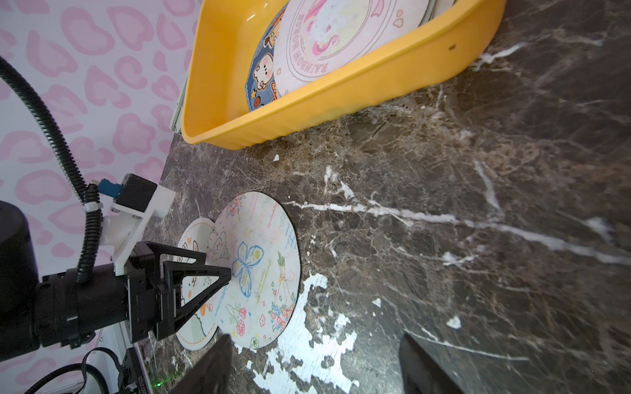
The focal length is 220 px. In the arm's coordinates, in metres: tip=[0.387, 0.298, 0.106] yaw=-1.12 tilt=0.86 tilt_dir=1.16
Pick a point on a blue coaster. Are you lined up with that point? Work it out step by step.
Blue coaster: at (261, 93)
Where the gripper would land if lowered straight down: (390, 282)
Gap right in the image ~ -0.166 m
Gap up in the image ~ 0.212 m
Image right, in the arm's axes = (cos(yaw), sin(yaw)) = (cos(-1.12), sin(-1.12)) = (0.436, -0.900)
Image up, in the arm's axes = (-sin(yaw), cos(yaw)) = (0.900, 0.436)
Move = gap right * image right + gap up * image up = -0.166 * (0.436, -0.900) + 0.212 * (0.900, 0.436) = (0.118, 0.242) m
New position = tip + move = (0.387, 0.298) + (0.118, 0.242) = (0.505, 0.540) m
Length of the move = sqrt(0.118**2 + 0.242**2) = 0.269 m
Lined up (within 0.02 m)? 0.269 >= 0.02, so no
